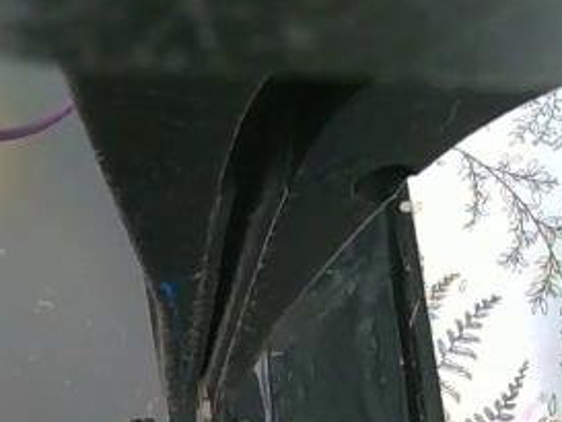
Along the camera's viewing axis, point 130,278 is 42.9 centimeters out.
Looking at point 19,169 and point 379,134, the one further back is point 19,169.
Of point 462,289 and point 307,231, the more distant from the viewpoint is point 462,289.
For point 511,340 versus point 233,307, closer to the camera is point 233,307.
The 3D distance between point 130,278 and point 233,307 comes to 30.3 centimeters.
